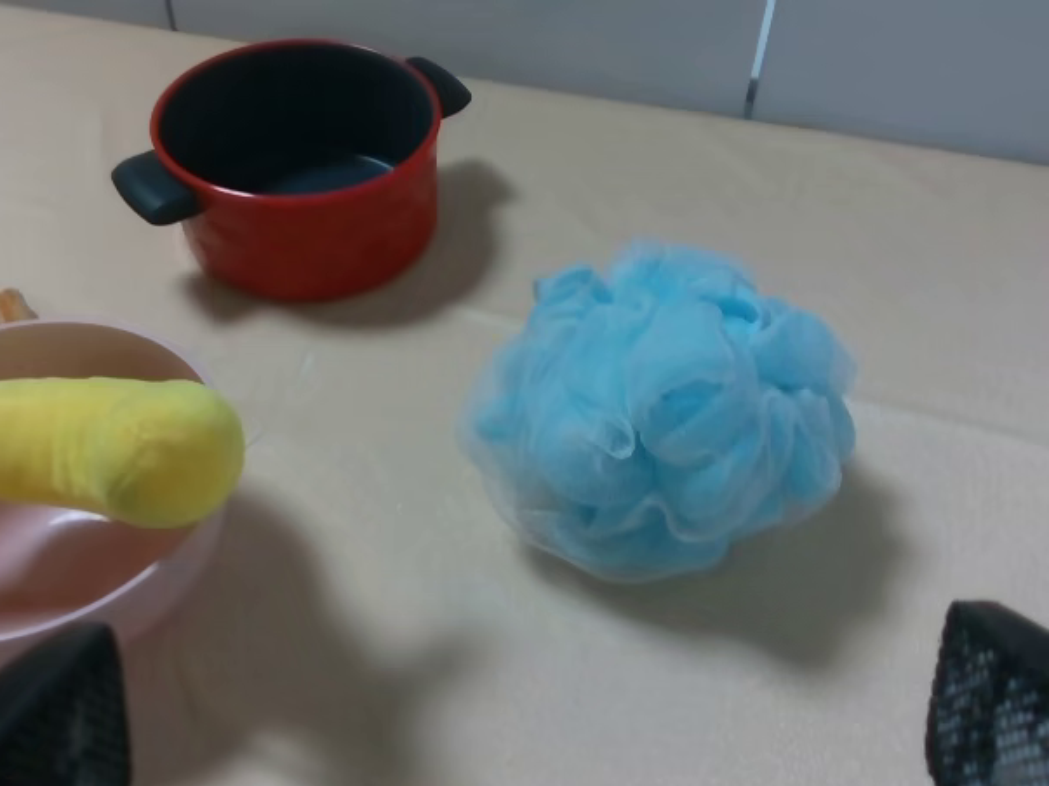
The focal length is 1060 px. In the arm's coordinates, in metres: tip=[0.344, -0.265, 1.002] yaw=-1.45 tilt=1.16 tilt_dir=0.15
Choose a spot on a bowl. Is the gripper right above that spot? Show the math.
Bowl: at (23, 574)
Spot straight below the gripper: below the image
Offset right in the image ≈ -0.196 m
Offset up in the image ≈ 0.197 m
Image right, in the arm's axes = (cos(yaw), sin(yaw)) = (cos(-1.45), sin(-1.45)) = (0.121, -0.993)
Image up, in the arm's axes = (-sin(yaw), cos(yaw)) = (0.993, 0.121)
Move = offset right × image right + offset up × image up = -0.196 × (0.121, -0.993) + 0.197 × (0.993, 0.121) = (0.172, 0.218) m
Goal = tip + move = (0.344, -0.265) + (0.172, 0.218) = (0.516, -0.047) m
Length of the move = √(0.172² + 0.218²) = 0.278 m
Lined up (within 0.02 m)? 0.278 ≥ 0.02, so no
